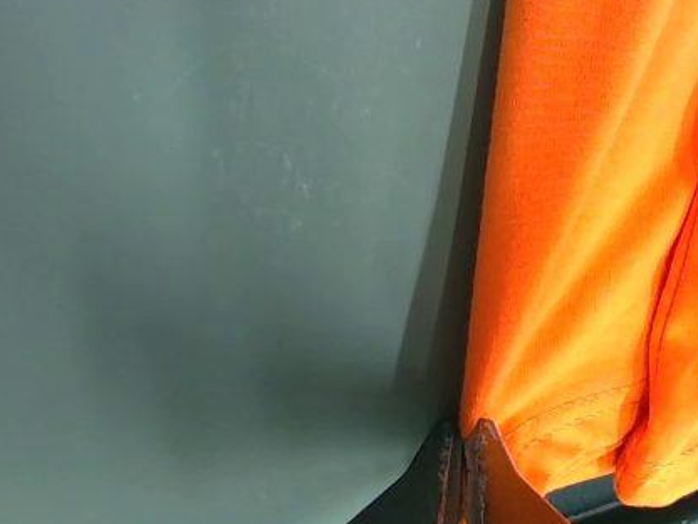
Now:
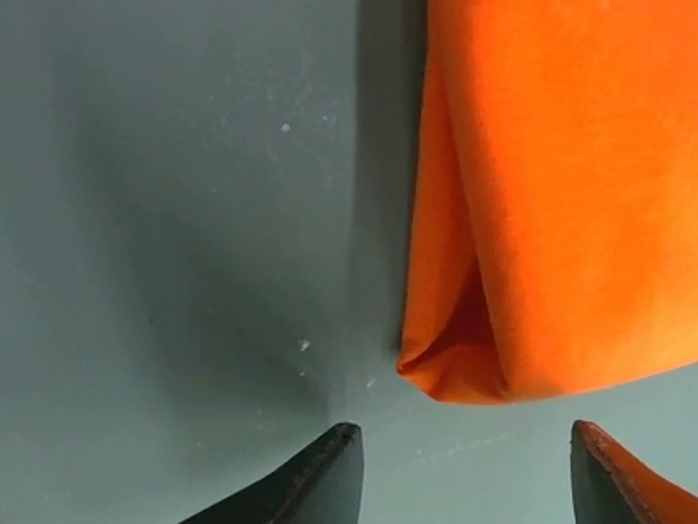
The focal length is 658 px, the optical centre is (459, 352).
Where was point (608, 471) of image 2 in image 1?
on the gripper
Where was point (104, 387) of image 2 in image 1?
out of view
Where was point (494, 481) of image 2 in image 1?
out of view
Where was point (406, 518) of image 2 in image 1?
out of view
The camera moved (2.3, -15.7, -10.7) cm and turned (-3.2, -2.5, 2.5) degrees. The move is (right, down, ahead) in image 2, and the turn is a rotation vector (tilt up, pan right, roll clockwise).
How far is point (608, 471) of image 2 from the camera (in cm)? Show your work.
Same point in image 1: it moves with the camera, so can't triangulate
Depth ≈ 11.0 cm
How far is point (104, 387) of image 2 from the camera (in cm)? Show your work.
Same point in image 1: out of view, so can't triangulate
Depth ≈ 11.9 cm
